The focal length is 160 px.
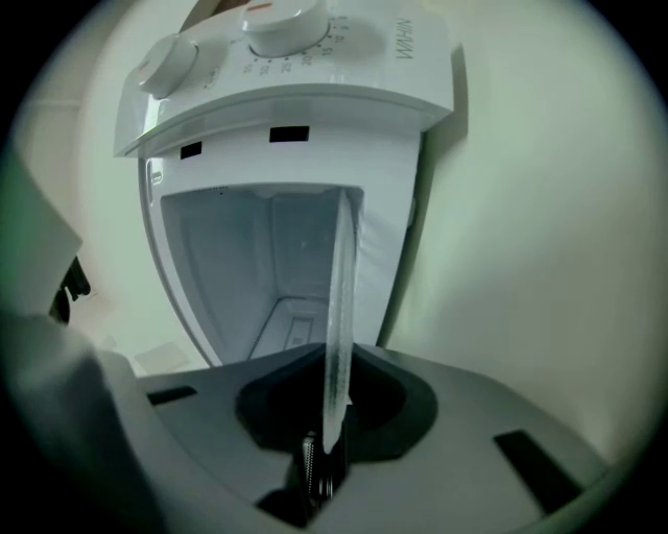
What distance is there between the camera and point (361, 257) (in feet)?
0.348

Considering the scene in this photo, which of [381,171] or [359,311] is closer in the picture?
[381,171]

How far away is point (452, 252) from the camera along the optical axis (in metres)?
0.082

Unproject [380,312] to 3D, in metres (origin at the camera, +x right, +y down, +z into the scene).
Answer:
(0.036, 0.040, 0.129)

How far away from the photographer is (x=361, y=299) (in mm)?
123

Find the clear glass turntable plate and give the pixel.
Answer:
[339, 304]

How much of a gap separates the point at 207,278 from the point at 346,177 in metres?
0.206

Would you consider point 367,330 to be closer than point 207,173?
No

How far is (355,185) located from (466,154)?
0.220ft

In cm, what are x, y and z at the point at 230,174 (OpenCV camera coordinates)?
(-7.2, -6.0, 8.4)

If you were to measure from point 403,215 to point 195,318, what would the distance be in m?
0.236

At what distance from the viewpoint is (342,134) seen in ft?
0.241

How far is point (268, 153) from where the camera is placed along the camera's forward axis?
79 millimetres

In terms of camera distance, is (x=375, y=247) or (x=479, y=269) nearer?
(x=479, y=269)

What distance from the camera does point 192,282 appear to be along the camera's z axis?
0.465ft

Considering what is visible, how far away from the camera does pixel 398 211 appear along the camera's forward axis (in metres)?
0.091

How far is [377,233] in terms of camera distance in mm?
98
